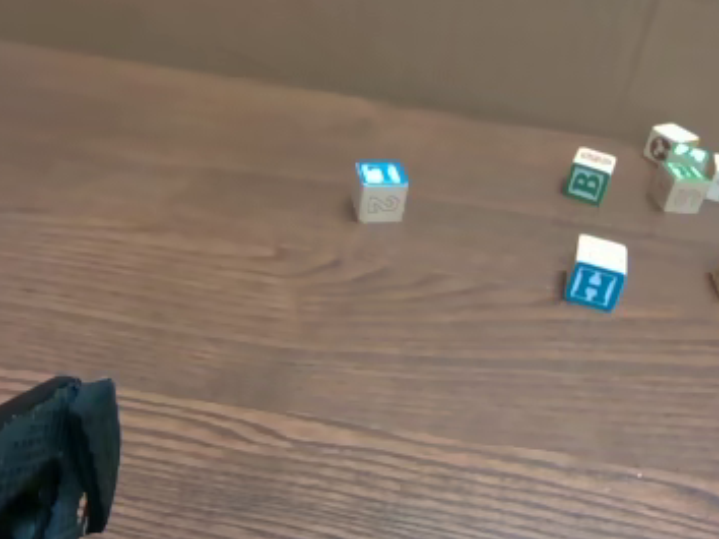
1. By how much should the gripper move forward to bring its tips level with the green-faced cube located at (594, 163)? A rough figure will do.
Still 39 centimetres.
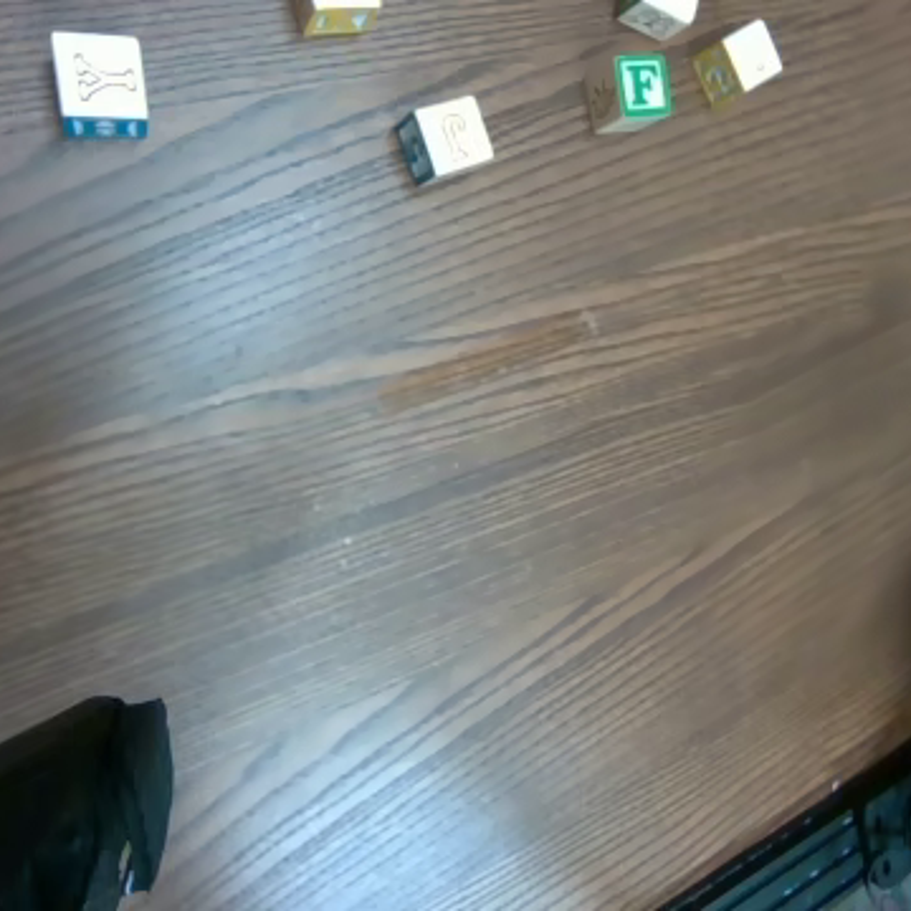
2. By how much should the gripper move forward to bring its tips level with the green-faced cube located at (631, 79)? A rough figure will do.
Still 38 centimetres.
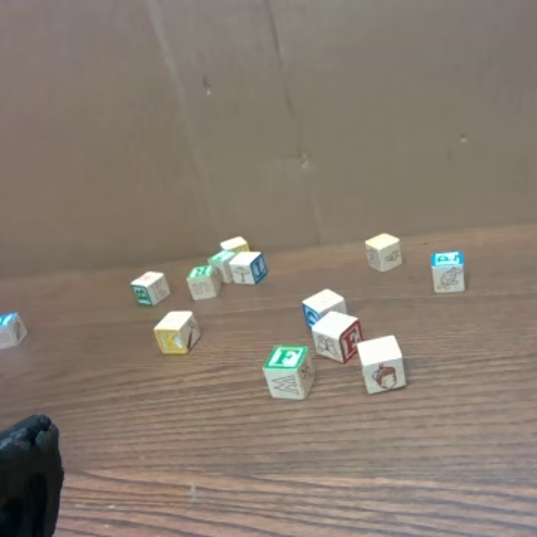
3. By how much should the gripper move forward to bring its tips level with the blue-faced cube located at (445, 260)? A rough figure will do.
Still 37 centimetres.
